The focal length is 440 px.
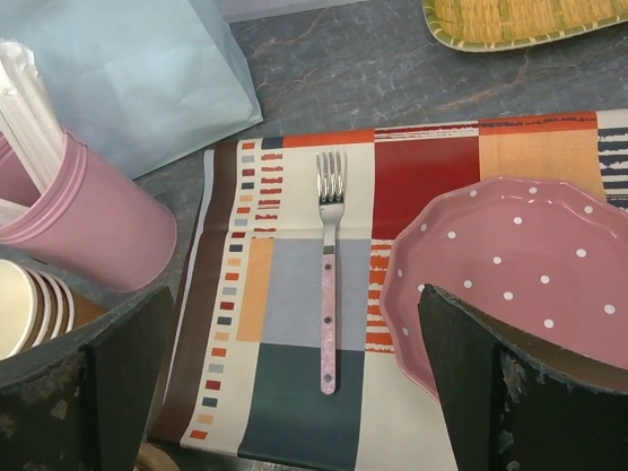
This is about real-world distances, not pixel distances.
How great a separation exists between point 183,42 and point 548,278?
13.94 inches

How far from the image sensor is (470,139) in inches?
15.55

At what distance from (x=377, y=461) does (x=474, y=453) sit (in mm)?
242

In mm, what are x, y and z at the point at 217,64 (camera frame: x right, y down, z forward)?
(-90, -158, 406)

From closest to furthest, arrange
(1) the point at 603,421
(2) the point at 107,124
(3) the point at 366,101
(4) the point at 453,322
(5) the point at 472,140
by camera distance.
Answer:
(1) the point at 603,421 < (4) the point at 453,322 < (5) the point at 472,140 < (2) the point at 107,124 < (3) the point at 366,101

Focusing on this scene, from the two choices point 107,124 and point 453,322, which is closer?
point 453,322

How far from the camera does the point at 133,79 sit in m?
0.393

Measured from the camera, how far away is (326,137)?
43.9 cm

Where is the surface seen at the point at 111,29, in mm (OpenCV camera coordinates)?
(-166, -168, 353)

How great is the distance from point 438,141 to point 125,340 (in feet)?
1.155

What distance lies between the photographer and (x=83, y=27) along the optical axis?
346mm

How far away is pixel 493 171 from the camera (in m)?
0.386

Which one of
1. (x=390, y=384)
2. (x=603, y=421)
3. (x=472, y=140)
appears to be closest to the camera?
(x=603, y=421)

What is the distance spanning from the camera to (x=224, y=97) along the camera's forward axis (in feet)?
1.430

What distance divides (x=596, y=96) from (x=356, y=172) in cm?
22.0

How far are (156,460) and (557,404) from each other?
1.023ft

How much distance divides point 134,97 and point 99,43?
0.058 m

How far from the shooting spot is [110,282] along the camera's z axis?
421mm

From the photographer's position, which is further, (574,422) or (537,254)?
(537,254)

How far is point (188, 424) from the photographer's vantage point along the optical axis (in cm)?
36.7

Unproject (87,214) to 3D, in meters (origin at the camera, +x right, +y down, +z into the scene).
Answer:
(-0.181, -0.017, 0.345)

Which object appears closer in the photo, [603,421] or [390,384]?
[603,421]

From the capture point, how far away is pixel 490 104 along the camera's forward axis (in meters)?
0.417
